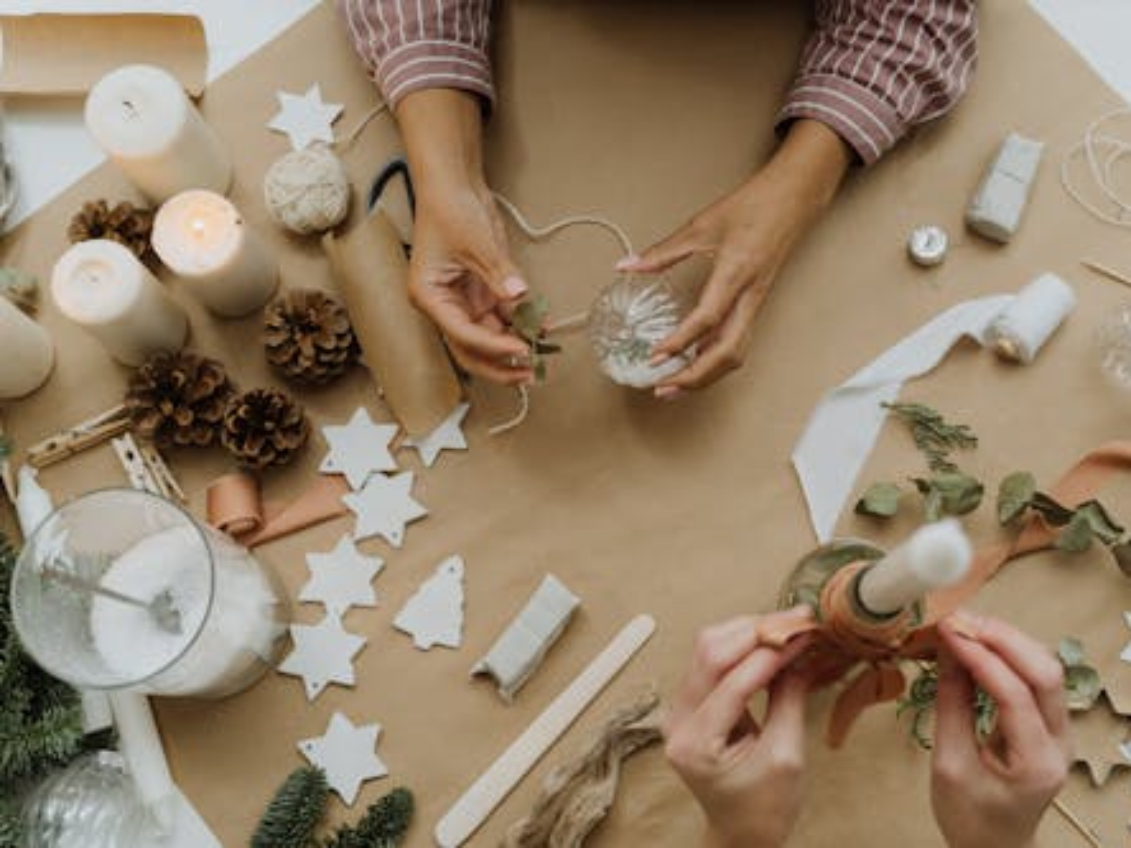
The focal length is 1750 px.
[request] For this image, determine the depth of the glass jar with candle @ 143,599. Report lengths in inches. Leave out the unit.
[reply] 39.1
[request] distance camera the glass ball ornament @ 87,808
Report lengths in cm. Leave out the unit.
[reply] 101.8
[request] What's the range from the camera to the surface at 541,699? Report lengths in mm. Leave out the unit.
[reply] 1056
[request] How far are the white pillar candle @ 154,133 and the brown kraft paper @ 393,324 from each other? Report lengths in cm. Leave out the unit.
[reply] 18.3
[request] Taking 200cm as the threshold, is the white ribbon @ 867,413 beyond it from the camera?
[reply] nope
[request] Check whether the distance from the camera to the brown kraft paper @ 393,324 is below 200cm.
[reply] yep
